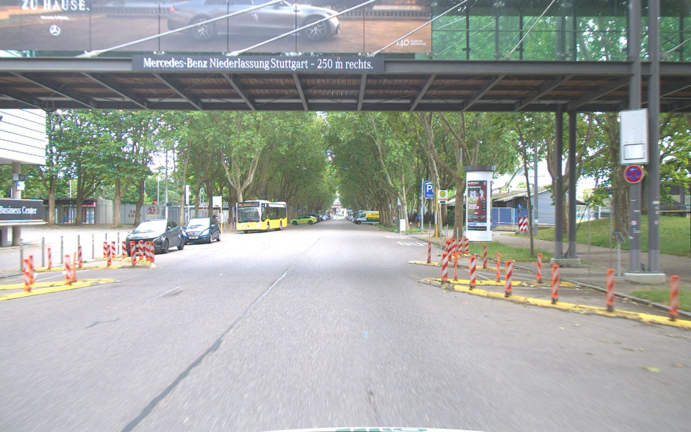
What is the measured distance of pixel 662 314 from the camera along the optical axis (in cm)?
993

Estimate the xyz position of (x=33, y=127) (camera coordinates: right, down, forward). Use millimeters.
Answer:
(-16727, -4279, 30600)

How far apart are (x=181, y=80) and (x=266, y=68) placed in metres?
3.20

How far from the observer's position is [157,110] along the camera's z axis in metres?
18.8

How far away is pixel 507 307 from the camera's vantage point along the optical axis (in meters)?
10.2

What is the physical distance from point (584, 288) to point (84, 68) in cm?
1274

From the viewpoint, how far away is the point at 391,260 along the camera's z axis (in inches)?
806

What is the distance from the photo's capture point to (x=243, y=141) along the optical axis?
59792mm

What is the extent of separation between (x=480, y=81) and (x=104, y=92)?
11.0 metres

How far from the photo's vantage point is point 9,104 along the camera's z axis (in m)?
18.9

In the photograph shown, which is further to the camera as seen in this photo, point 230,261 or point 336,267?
point 230,261

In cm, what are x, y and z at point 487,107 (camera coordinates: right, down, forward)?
(447, -329, 1906)

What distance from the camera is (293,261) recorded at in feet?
63.9

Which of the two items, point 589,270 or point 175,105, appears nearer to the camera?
point 589,270

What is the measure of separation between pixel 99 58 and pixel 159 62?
1.50 m

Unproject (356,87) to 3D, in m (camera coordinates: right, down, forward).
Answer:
(0.16, -3.39, 16.52)

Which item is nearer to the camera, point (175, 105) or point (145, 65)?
point (145, 65)

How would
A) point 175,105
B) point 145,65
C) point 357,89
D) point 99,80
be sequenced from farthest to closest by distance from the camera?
point 175,105 → point 357,89 → point 99,80 → point 145,65

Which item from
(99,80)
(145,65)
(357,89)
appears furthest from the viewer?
(357,89)

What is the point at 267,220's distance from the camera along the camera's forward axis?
57850 millimetres

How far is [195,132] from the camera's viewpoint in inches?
2411

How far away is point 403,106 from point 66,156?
52526 millimetres

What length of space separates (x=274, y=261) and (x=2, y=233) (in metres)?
19.2
